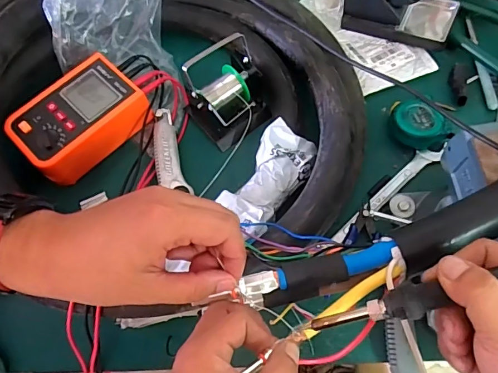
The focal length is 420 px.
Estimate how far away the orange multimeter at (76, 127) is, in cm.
54.2
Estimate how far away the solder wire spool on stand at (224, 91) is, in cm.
54.4
